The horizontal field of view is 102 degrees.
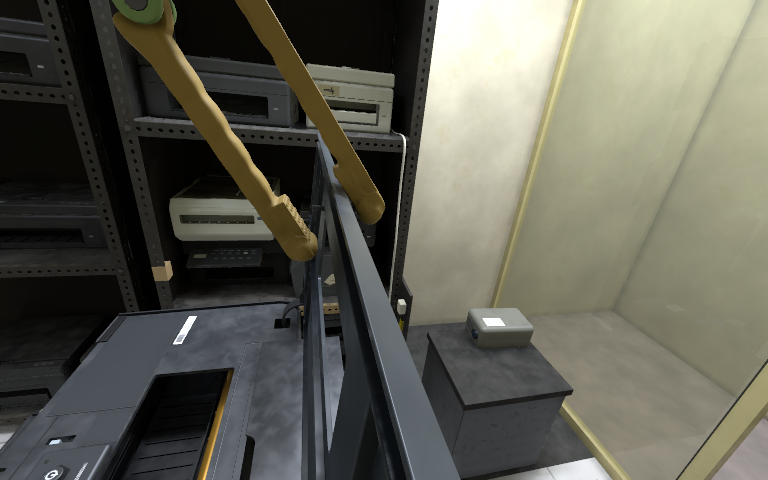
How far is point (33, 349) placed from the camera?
1285 mm

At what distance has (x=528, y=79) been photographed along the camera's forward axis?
1586 millimetres

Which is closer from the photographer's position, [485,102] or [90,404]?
[90,404]

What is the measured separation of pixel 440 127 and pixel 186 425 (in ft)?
4.97

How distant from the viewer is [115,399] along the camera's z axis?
0.44 m

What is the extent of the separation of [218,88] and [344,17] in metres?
0.66

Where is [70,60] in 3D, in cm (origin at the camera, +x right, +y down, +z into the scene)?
(-83.3, -47.7, 83.0)

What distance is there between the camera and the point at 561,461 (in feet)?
4.43

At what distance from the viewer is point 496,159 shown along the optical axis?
5.672 ft

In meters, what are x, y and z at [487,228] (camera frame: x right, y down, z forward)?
(0.631, -0.070, 1.904)

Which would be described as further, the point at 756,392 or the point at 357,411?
the point at 756,392

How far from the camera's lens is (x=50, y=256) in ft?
3.55

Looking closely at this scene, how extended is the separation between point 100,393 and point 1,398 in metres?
1.39

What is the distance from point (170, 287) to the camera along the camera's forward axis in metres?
1.14

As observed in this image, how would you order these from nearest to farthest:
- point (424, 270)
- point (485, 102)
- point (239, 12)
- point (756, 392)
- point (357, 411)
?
point (357, 411) → point (756, 392) → point (239, 12) → point (485, 102) → point (424, 270)

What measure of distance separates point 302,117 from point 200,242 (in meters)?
0.69

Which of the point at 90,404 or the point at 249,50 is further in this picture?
the point at 249,50

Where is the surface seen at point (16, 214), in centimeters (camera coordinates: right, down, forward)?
(-124.8, -8.7, 106.0)

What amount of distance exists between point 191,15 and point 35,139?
2.590 ft

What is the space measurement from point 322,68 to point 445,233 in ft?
3.73

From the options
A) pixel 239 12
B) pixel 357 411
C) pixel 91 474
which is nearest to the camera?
pixel 357 411

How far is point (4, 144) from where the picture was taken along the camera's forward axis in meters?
1.22

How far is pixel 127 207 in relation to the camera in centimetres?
107.6
